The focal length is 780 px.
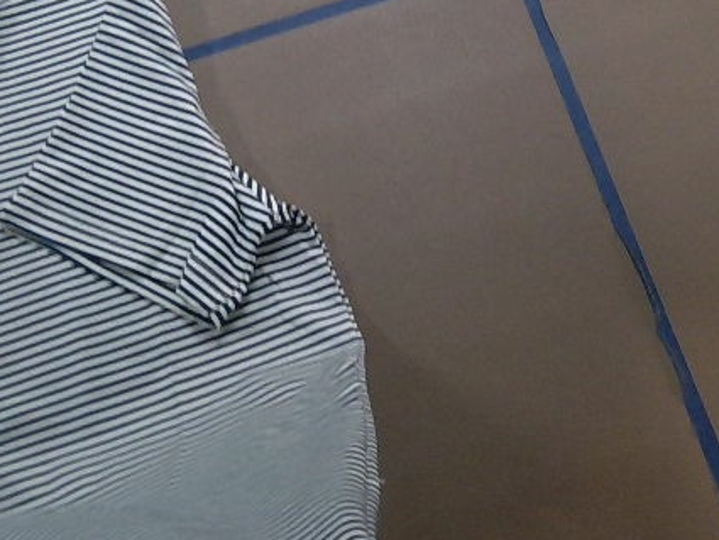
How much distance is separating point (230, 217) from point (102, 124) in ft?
0.354

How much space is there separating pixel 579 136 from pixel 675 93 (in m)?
0.066

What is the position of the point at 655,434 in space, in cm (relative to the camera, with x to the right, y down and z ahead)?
(16.5, 9.2, 44.7)

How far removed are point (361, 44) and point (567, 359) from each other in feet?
0.765

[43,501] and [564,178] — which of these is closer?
[43,501]

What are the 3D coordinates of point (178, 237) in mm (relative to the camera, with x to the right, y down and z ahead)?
(-109, -19, 467)

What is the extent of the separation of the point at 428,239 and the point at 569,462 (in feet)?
0.491

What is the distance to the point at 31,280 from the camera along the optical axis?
0.470 meters

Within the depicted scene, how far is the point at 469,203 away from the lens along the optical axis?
0.477 meters

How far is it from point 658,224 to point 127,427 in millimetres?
334

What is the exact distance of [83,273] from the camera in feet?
1.544

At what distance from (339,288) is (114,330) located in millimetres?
137

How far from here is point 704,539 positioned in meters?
0.436

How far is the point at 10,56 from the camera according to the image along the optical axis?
501 millimetres

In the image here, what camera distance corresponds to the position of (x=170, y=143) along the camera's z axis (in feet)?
1.561

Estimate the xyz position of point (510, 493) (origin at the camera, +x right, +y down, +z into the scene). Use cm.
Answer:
(8.4, 12.4, 44.3)

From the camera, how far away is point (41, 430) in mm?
454

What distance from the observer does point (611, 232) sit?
1.542ft

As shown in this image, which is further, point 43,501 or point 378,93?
point 378,93

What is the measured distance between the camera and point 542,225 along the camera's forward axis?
0.472 meters

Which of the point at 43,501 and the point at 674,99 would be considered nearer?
the point at 43,501
